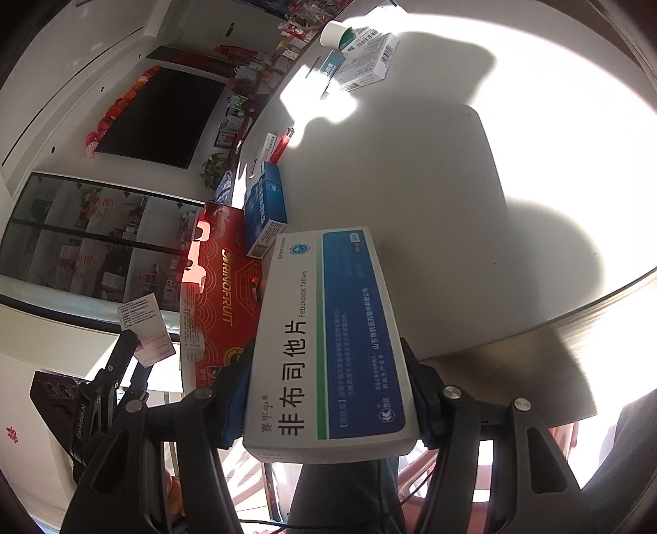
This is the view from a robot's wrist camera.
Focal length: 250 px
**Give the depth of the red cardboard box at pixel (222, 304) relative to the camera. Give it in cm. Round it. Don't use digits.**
Twenty-eight centimetres.

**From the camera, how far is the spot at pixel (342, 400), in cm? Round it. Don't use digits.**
Eight centimetres.

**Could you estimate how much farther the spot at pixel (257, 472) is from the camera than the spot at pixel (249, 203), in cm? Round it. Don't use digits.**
Eighty-nine centimetres.

